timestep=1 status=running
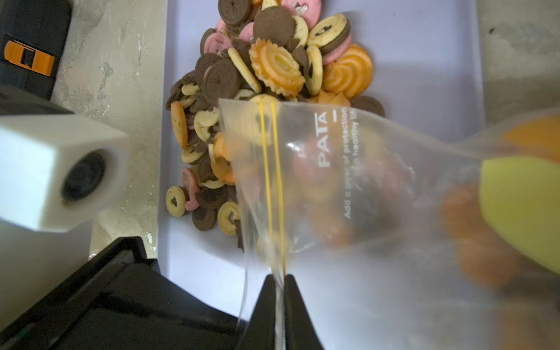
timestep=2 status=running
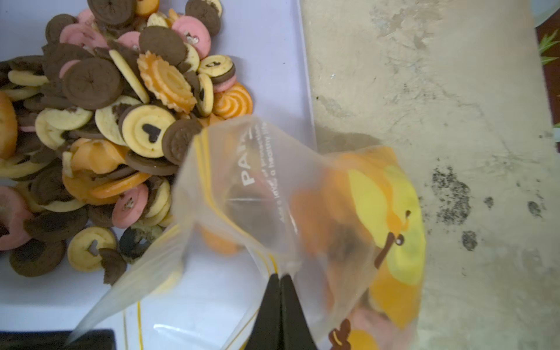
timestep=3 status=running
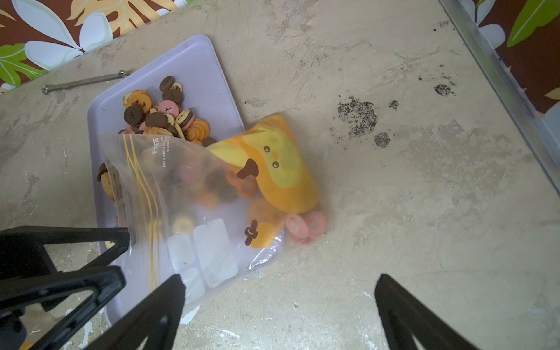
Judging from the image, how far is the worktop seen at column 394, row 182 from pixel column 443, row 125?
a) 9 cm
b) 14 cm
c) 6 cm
a) 9 cm
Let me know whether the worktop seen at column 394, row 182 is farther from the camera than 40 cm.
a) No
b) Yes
a) No
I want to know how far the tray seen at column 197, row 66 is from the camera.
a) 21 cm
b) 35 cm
b) 35 cm
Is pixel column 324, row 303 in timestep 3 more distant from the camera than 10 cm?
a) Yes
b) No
a) Yes
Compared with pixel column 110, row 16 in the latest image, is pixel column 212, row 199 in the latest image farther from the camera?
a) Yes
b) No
b) No
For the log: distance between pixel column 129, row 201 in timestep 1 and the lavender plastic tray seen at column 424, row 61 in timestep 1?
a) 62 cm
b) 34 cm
b) 34 cm
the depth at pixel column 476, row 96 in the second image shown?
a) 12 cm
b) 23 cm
b) 23 cm
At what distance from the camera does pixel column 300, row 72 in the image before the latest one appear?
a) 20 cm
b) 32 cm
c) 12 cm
a) 20 cm
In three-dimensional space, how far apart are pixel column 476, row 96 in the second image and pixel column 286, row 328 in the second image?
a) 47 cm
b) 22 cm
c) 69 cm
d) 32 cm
d) 32 cm
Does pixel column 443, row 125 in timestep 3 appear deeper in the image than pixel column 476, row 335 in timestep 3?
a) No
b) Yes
b) Yes
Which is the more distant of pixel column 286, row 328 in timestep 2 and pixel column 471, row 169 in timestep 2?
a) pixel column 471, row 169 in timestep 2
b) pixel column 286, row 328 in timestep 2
a) pixel column 471, row 169 in timestep 2
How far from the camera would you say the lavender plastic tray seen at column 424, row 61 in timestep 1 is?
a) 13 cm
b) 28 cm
a) 13 cm
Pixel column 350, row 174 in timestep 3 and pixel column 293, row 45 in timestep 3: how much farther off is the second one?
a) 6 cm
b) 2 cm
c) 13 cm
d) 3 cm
a) 6 cm
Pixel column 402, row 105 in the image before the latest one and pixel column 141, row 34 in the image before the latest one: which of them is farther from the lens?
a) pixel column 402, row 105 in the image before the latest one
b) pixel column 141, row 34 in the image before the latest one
a) pixel column 402, row 105 in the image before the latest one
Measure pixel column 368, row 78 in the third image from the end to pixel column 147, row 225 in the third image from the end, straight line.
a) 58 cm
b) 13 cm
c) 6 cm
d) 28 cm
d) 28 cm
